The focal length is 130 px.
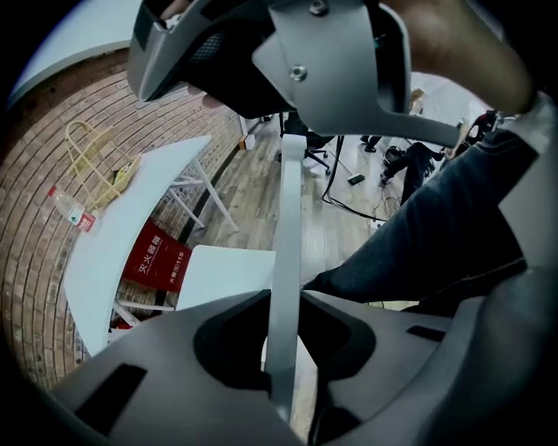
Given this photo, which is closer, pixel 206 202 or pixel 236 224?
pixel 236 224

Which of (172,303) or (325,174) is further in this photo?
(325,174)

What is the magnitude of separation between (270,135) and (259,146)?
45.8cm

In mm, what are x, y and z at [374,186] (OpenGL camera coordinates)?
(1065, 436, -1277)

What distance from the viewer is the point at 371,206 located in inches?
44.36

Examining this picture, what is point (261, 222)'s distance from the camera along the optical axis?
3.596 ft

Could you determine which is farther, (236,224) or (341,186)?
(341,186)

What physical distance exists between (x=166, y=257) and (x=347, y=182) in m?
1.718

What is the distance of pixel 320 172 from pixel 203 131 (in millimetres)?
1312

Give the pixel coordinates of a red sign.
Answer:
[157,255]

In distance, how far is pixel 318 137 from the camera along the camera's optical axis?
1018 millimetres

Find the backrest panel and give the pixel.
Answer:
(285, 218)

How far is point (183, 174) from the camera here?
0.935 meters

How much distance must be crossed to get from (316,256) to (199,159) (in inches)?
53.97

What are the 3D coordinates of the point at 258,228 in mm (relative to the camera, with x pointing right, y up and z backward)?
(-179, -28, -1067)

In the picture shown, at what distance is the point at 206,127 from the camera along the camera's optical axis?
1047mm

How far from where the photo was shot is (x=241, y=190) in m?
1.324

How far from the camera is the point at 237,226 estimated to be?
1086 mm

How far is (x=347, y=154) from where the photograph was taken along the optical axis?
162.7cm
